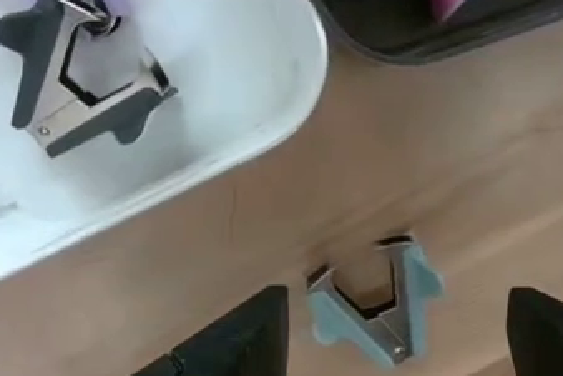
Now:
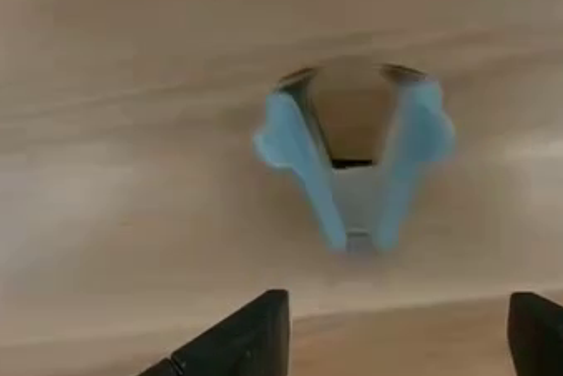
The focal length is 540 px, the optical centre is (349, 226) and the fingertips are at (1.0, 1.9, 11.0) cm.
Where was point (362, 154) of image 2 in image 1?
[385, 298]
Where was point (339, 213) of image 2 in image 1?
[382, 347]
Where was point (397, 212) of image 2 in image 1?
[421, 328]
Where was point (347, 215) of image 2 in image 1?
[388, 344]
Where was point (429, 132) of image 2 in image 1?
[427, 280]
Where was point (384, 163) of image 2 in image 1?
[403, 305]
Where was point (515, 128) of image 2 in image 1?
[481, 234]
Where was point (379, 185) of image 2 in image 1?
[403, 314]
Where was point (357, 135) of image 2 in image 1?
[378, 292]
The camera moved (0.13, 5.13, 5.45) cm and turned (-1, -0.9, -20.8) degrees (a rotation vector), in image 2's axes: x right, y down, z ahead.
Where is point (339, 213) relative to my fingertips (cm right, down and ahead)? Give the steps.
Match in image 1: (382, 347)
Lens distortion: small
Corrected for the turn = (382, 347) rotated by (1, 0.9, 20.8) degrees = (347, 343)
Parallax in y = 343 - 213 = 130 px
Pixels from centre = 343 - 226 = 117 px
Depth = (focal length * move down - pixels from centre * move ahead) / parallax = (540 * 5.13 - 117 * 5.45) / 130 = (2770.2 - 637.65) / 130 = 2132.55 / 130 = 16.4 cm
Right of the camera = (x - centre x) * depth / focal length = (339 - 349) * 16.4 / 540 = -0.3 cm
Down from the camera = (y - centre y) * depth / focal length = (213 - 226) * 16.4 / 540 = -0.4 cm
From the fingertips = (right, down, depth) - fingertips = (-0.3, -0.4, 16.4) - (1.0, 1.9, 11.0) = (-1.3, -2.3, 5.4) cm
If I closed now, would that point be between the fingertips? no
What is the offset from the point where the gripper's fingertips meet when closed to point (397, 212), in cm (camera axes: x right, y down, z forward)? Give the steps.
Match in image 1: (421, 328)
Lens distortion: small
Corrected for the turn = (421, 328) rotated by (1, 0.9, 20.8) degrees = (390, 339)
Parallax in y = 339 - 212 = 127 px
Pixels from centre = 339 - 226 = 113 px
Depth = (focal length * move down - pixels from centre * move ahead) / parallax = (540 * 5.13 - 113 * 5.45) / 127 = (2770.2 - 615.85) / 127 = 2154.35 / 127 = 17.0 cm
Right of the camera = (x - centre x) * depth / focal length = (397 - 349) * 17.0 / 540 = 1.5 cm
Down from the camera = (y - centre y) * depth / focal length = (212 - 226) * 17.0 / 540 = -0.4 cm
From the fingertips = (right, down, depth) - fingertips = (1.5, -0.4, 17.0) - (1.0, 1.9, 11.0) = (0.5, -2.3, 6.0) cm
If I closed now, would that point be between the fingertips? no
